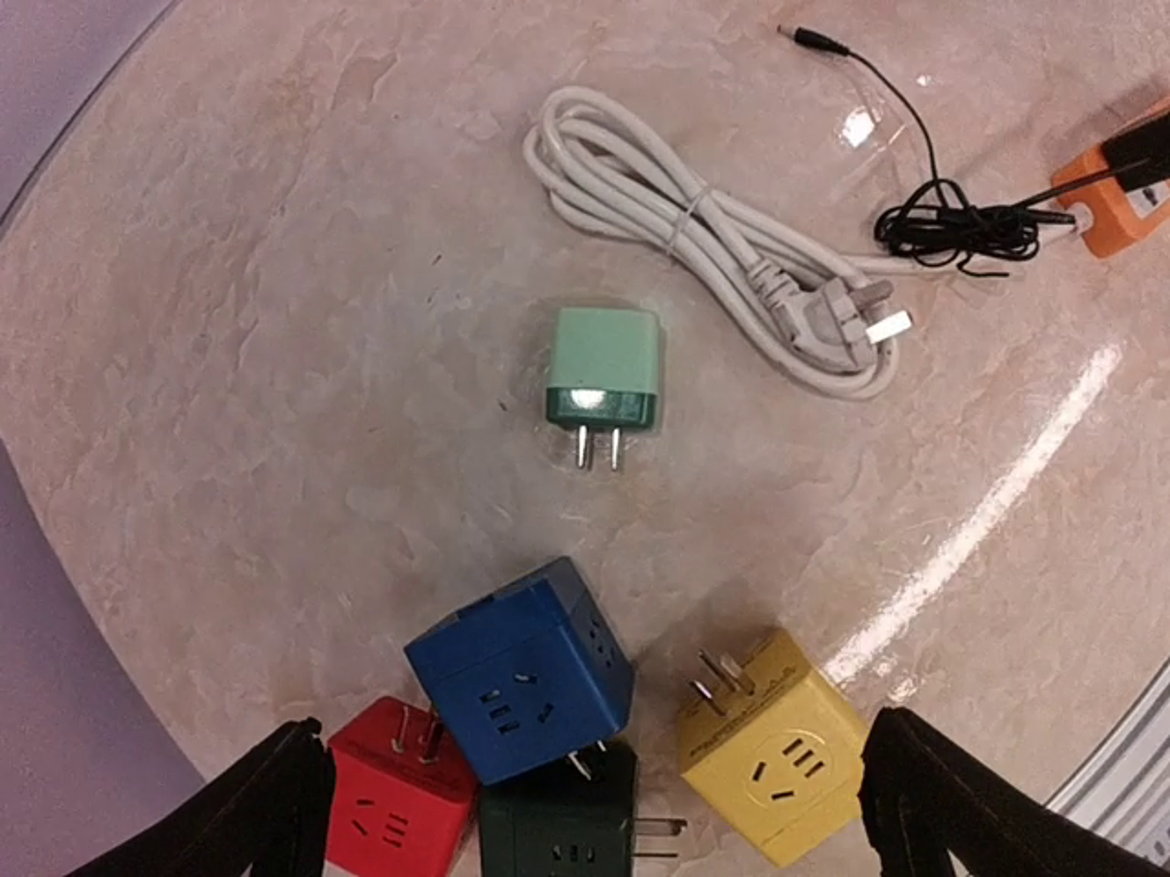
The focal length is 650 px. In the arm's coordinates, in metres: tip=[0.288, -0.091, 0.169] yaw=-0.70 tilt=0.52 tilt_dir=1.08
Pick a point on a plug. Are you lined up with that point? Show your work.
Plug: at (525, 675)
Where the gripper would land: (641, 584)
Error right in the picture ≈ -0.036 m
Error up in the picture ≈ -0.020 m
Picture right, in the arm's axes = (cos(yaw), sin(yaw)) = (cos(-0.70), sin(-0.70)) = (0.765, -0.644)
Picture up, in the arm's axes = (-sin(yaw), cos(yaw)) = (0.644, 0.765)
Move = error right · picture right + error up · picture up = -0.036 · (0.765, -0.644) + (-0.020) · (0.644, 0.765) = (-0.040, 0.008) m
Target = tip + move = (0.288, -0.091) + (-0.040, 0.008) = (0.248, -0.083) m
Distance to move = √((-0.040)² + 0.008²) = 0.041 m
Lined up (within 0.02 m)? 0.041 ≥ 0.02, so no
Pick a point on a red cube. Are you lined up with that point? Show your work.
Red cube: at (404, 795)
Where the gripper would land: (641, 584)
Error right in the picture ≈ -0.084 m
Error up in the picture ≈ -0.072 m
Picture right, in the arm's axes = (cos(yaw), sin(yaw)) = (cos(-0.70), sin(-0.70)) = (0.765, -0.644)
Picture up, in the arm's axes = (-sin(yaw), cos(yaw)) = (0.644, 0.765)
Move = error right · picture right + error up · picture up = -0.084 · (0.765, -0.644) + (-0.072) · (0.644, 0.765) = (-0.111, -0.001) m
Target = tip + move = (0.288, -0.091) + (-0.111, -0.001) = (0.177, -0.092) m
Distance to move = √((-0.111)² + (-0.001)²) = 0.111 m
Lined up (within 0.02 m)? 0.111 ≥ 0.02, so no
